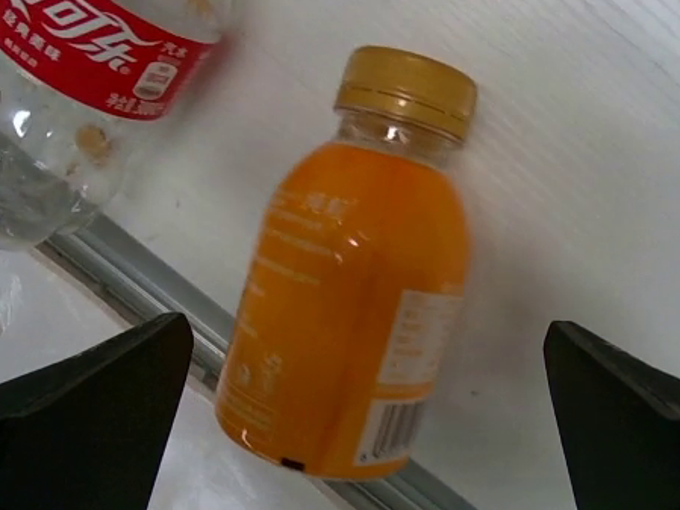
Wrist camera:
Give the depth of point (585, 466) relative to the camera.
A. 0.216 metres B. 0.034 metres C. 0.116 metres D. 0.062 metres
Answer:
C
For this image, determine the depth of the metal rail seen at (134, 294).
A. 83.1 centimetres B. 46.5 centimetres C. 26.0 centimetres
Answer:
C
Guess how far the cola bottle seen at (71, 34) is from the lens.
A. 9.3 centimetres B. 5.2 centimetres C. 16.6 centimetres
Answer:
C
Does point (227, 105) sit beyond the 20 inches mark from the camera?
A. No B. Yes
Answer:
A
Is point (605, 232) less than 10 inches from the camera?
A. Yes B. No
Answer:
A
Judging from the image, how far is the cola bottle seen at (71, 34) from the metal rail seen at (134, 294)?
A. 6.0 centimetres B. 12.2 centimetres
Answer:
B
